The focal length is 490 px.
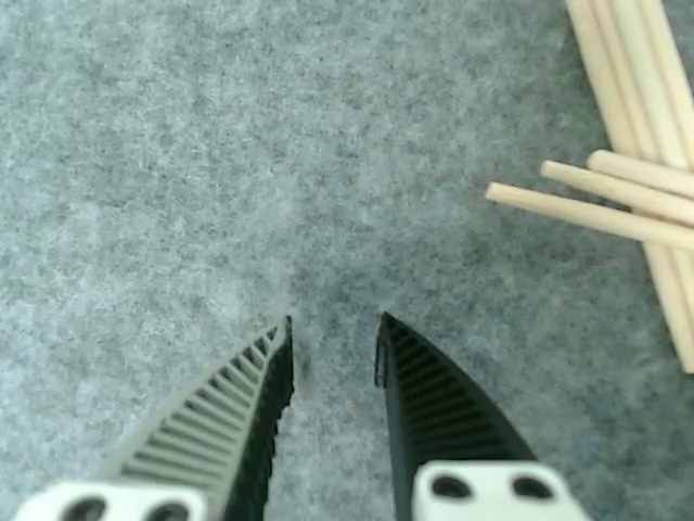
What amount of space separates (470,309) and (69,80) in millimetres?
135

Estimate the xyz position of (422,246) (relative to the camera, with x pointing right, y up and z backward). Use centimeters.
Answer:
(2.2, 0.4, -13.7)

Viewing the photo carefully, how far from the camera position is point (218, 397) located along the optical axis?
9.5 cm

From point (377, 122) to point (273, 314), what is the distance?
62mm

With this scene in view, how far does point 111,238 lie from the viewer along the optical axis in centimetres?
14.5

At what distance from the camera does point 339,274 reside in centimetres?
13.9

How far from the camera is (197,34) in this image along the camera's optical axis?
0.466 feet

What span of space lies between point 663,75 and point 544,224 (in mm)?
49

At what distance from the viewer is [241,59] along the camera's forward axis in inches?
5.55

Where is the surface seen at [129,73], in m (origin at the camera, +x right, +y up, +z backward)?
(-0.063, 0.055, -0.144)

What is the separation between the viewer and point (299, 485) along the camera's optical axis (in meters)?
0.14

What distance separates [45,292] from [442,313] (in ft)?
0.39

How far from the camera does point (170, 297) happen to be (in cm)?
14.4

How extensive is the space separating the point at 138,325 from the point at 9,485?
65 mm

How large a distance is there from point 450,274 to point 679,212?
59 millimetres

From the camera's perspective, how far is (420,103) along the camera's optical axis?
137 mm

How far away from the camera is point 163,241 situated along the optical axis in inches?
5.65

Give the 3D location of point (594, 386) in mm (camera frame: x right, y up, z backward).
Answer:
(68, -35, -135)
